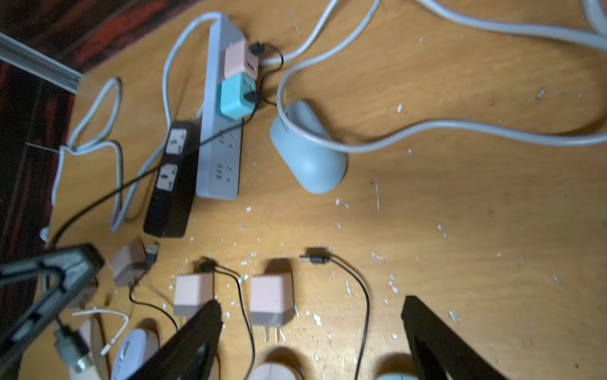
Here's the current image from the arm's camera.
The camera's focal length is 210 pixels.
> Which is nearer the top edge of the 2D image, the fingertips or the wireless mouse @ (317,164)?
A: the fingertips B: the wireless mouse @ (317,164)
B
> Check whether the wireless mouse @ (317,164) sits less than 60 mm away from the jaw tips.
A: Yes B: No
B
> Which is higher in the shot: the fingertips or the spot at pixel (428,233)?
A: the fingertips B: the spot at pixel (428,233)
B
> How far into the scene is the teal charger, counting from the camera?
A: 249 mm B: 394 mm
A
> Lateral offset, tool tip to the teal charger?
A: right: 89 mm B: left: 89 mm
B
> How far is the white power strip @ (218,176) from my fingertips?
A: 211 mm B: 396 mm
A
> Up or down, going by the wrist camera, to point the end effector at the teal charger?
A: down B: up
B
